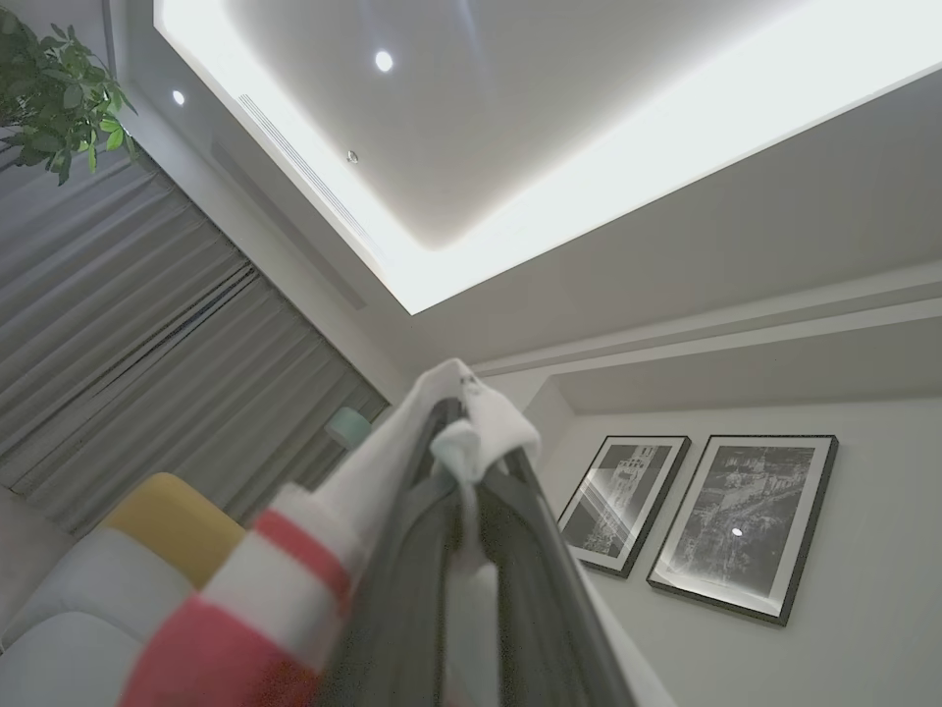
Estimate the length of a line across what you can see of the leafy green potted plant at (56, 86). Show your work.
Real size ~ 59.5 cm
Endpoints: (6, 128), (95, 55)
Size in pixels = sqrt((95 - 6)**2 + (128 - 55)**2) = 115 px
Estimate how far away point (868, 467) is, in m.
1.305
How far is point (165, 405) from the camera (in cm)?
319.3
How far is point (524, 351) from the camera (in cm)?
284.9
